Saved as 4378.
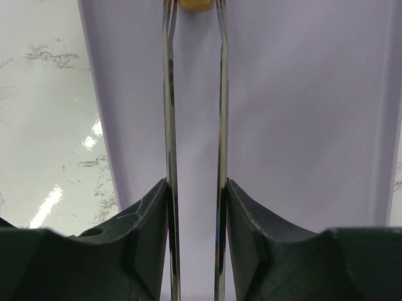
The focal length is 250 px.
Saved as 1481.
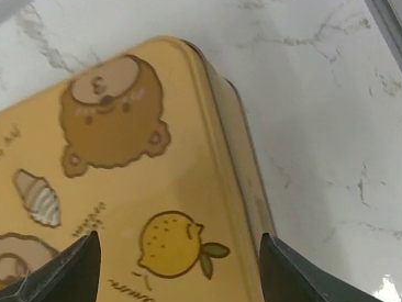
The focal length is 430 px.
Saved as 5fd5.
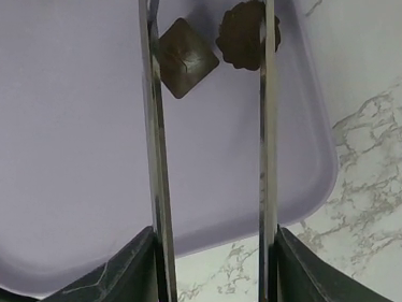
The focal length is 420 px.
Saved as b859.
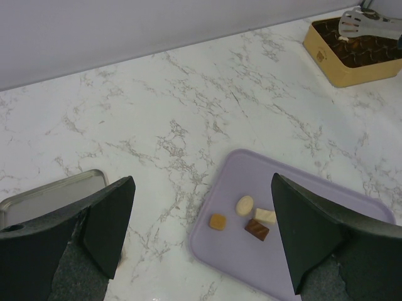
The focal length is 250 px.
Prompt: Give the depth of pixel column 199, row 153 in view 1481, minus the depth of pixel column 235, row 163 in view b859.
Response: -28.1 cm

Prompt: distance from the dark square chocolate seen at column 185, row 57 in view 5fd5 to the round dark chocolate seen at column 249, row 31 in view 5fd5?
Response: 3.1 cm

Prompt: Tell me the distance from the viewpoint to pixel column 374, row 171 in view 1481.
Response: 22.6 cm

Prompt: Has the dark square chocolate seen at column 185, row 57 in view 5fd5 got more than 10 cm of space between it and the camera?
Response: Yes

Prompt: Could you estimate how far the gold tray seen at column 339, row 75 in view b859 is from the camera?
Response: 55.2 cm

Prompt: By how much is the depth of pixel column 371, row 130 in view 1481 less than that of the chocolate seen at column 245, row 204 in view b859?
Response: 19.4 cm

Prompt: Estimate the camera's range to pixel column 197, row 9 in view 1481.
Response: 26.7 cm

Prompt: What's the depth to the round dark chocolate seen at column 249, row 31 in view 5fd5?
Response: 18.7 cm

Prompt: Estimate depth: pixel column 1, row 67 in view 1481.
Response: 31.5 cm

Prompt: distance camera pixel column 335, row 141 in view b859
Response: 50.3 cm

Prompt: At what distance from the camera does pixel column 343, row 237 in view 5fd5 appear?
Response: 25.9 cm

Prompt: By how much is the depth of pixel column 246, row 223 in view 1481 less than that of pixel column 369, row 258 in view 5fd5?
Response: 8.2 cm

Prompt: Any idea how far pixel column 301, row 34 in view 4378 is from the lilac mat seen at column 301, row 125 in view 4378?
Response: 6.7 cm

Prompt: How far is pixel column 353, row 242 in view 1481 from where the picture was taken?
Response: 22.6 cm

